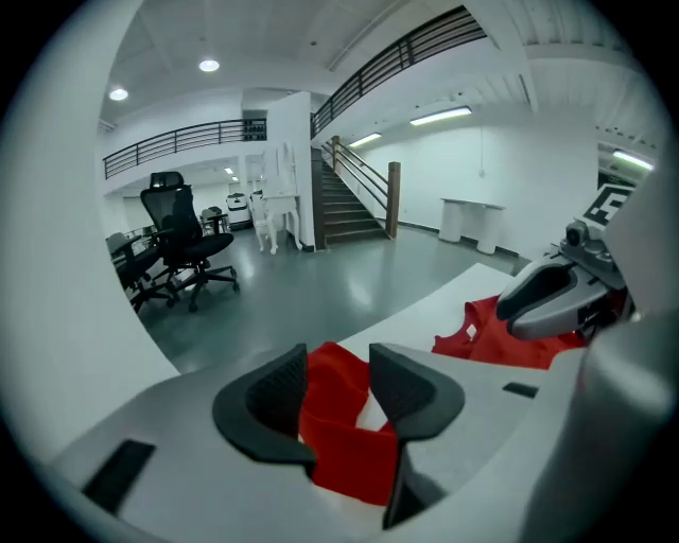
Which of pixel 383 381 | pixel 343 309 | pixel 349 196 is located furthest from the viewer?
pixel 349 196

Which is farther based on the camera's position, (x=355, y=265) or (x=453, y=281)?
(x=355, y=265)

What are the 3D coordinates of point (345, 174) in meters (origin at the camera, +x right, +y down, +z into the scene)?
(0.208, -2.526, 3.935)

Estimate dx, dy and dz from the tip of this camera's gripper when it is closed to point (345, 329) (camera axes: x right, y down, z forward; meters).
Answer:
(0.039, 0.316, 0.821)

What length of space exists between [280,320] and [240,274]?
96.1 centimetres

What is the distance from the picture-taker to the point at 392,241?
2.605m

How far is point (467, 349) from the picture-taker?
0.187m

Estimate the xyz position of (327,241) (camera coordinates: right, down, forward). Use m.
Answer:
(-0.154, -0.405, 2.361)

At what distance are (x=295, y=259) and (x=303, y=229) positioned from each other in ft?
1.459

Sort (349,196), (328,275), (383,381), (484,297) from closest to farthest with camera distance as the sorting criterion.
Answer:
(383,381) < (484,297) < (328,275) < (349,196)

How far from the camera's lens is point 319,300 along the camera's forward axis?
1.191 meters

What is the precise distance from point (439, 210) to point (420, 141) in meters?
1.668

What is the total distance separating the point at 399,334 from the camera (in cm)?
25.1

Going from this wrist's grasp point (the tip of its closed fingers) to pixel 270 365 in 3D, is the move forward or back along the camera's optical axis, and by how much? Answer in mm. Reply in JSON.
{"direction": "back", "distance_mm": 46}

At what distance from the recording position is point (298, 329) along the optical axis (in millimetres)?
929

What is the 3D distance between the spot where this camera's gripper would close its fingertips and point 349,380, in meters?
0.089

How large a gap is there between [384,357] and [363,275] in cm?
148.6

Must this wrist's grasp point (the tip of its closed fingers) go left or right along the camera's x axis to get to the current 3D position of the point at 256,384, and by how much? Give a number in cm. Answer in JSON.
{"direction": "left", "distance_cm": 4.0}

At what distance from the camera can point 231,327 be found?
35.72 inches

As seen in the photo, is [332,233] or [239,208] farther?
[239,208]

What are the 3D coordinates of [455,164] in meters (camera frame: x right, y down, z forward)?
(2.290, -2.012, 2.365)

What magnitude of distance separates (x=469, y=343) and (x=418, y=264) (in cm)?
171.0

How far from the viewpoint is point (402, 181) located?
11.729ft

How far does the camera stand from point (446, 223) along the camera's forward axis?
2.495 metres

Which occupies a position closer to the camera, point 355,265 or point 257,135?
point 355,265

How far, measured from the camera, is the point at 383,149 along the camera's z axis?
12.338 ft

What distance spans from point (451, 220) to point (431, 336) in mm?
3000
